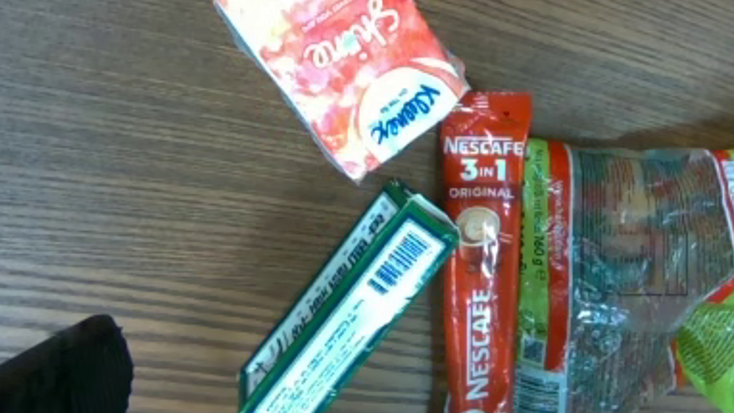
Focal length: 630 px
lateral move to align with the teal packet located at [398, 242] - left 1.4 cm
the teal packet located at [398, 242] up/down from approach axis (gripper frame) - down 5.5 cm
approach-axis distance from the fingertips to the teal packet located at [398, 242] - 10.1 cm
